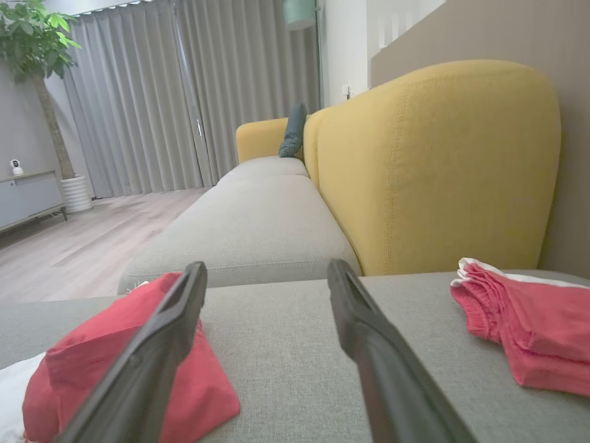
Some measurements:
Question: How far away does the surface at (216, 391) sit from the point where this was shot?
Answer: 0.8 feet

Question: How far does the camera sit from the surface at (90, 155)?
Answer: 12.2 feet

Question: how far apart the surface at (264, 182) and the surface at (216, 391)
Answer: 4.2 feet

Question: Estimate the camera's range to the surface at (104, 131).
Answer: 11.9 feet

